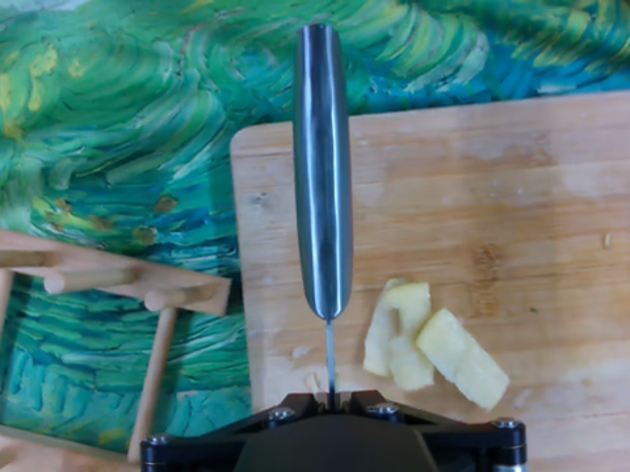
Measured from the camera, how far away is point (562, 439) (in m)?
0.329

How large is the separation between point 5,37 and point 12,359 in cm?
18.6

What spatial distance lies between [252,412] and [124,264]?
111mm

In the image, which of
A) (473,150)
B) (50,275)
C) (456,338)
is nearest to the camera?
(50,275)

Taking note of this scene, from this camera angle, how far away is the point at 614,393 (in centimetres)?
32.8

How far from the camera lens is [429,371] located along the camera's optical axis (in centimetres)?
31.6

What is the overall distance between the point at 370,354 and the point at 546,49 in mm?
201

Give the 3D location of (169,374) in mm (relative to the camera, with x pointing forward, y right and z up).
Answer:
(347, -84, -80)

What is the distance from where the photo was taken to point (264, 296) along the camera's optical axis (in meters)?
0.334

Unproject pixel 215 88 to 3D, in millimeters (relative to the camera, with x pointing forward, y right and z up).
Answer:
(344, -57, 85)

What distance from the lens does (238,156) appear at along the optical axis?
13.23 inches

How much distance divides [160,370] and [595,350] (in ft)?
0.810

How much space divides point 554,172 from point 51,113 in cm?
28.9

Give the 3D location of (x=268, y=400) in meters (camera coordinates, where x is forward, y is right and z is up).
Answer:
(0.334, -0.026, -0.093)

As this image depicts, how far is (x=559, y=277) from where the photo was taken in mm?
328

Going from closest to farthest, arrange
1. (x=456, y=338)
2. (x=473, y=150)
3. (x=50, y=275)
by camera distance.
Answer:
(x=50, y=275) → (x=456, y=338) → (x=473, y=150)

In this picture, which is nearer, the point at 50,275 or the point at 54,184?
the point at 50,275

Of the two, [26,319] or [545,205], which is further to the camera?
[26,319]

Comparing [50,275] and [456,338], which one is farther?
[456,338]

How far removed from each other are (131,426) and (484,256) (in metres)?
0.226

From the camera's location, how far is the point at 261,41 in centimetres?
34.4

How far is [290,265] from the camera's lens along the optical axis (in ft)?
1.095

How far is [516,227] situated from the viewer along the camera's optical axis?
0.330 m
